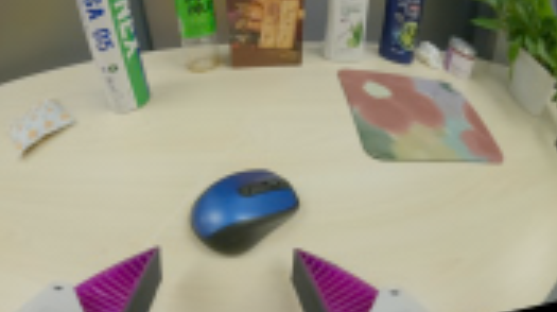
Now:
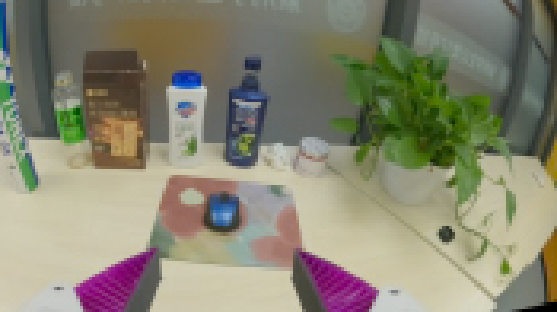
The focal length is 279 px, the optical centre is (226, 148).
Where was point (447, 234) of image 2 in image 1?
out of view
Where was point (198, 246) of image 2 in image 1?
[418, 141]
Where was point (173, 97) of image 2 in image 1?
out of view
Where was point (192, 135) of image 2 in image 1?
[359, 20]
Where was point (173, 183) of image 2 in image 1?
[347, 76]
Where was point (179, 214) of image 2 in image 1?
[377, 108]
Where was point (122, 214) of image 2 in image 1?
[304, 113]
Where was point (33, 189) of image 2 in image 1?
[143, 103]
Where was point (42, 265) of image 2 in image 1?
hidden
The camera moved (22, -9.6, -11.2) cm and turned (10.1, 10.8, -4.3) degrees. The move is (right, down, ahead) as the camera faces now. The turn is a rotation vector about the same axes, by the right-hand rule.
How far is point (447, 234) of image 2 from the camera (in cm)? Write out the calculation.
In image 1: out of view, so can't triangulate
Depth ≈ 45.2 cm
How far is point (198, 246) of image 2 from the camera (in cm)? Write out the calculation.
In image 1: (418, 141)
Lens distortion: too large to triangulate
Depth ≈ 42.8 cm
